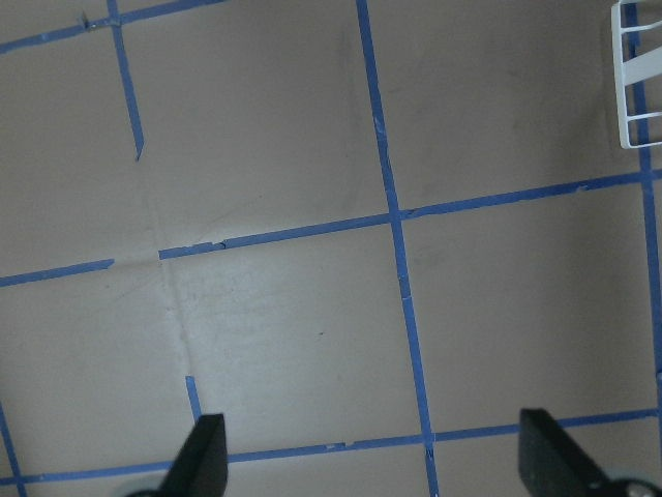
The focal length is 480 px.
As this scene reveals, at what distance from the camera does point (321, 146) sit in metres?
0.477

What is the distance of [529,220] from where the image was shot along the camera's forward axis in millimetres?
468

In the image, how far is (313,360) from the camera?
1.675ft

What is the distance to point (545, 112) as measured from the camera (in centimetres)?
45.2

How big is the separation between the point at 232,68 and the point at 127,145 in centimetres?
13.4

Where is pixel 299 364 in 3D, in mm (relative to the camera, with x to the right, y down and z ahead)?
(-36, 124, 513)

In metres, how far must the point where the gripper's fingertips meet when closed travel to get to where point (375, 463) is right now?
0.403

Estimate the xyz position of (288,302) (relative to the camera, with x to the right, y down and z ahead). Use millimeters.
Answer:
(-47, 57, 504)

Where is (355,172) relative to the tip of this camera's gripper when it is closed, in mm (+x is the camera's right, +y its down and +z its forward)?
(10, -133, 318)

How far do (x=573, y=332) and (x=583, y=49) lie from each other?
27.1 cm

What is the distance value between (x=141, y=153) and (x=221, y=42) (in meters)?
0.139

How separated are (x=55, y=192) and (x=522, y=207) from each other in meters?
0.482

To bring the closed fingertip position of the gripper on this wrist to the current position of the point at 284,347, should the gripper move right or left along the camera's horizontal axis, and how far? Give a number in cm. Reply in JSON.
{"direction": "left", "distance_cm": 6.3}

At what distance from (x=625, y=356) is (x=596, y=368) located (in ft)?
0.098

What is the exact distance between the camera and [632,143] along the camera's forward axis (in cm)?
44.8

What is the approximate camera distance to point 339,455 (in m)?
0.524

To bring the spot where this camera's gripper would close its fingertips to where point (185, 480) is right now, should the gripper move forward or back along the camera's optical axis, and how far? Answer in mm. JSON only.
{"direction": "back", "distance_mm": 49}

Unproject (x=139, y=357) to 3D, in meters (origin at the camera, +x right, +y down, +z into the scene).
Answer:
(-0.214, 0.120, 0.530)

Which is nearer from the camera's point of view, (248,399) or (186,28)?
(186,28)

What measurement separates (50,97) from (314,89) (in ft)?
0.907

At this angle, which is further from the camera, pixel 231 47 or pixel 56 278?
pixel 56 278

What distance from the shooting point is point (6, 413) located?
556 mm

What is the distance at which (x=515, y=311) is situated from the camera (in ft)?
1.582

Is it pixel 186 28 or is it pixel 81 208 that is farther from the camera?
pixel 81 208

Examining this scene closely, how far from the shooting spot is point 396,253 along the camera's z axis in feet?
1.592
